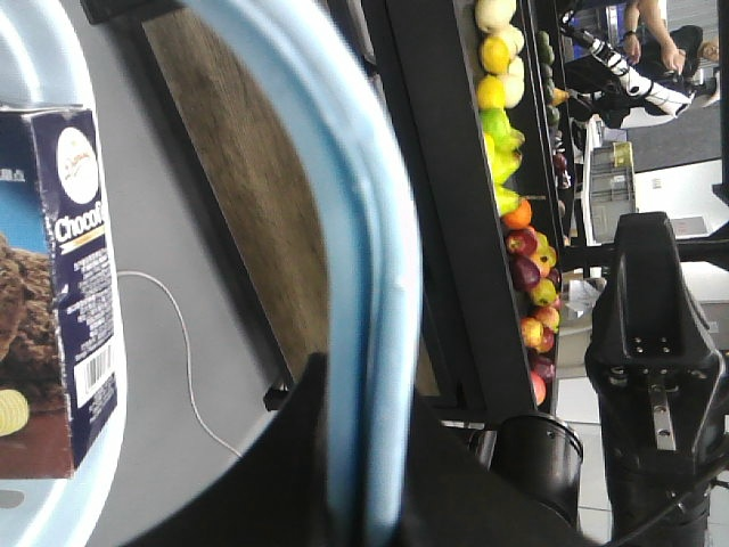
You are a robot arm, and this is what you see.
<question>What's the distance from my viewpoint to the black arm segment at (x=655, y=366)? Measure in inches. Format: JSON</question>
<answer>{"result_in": 11.4}</answer>
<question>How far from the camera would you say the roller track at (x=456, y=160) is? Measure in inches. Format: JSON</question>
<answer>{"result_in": null}</answer>
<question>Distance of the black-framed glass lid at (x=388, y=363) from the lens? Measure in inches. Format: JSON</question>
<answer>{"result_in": null}</answer>
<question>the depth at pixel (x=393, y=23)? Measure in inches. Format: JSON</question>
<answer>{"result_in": 38.3}</answer>
